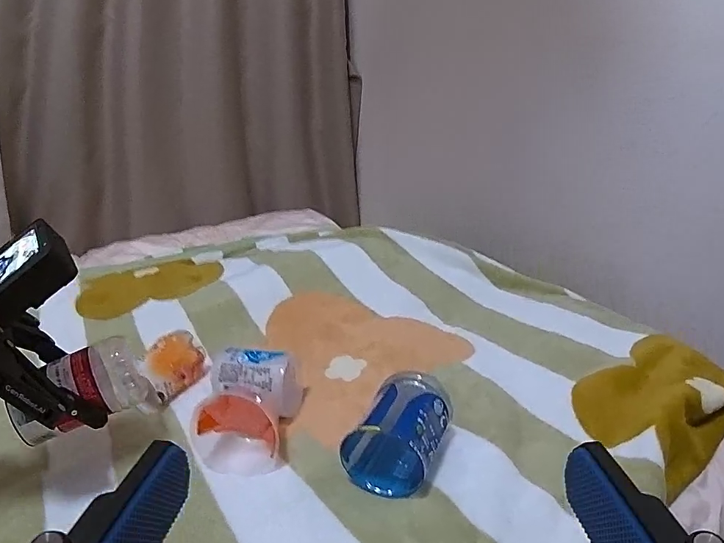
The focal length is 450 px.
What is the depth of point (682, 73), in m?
0.470
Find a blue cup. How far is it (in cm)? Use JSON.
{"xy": [399, 435], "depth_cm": 30.0}
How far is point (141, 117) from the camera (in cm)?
92.0
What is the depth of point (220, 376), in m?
0.398
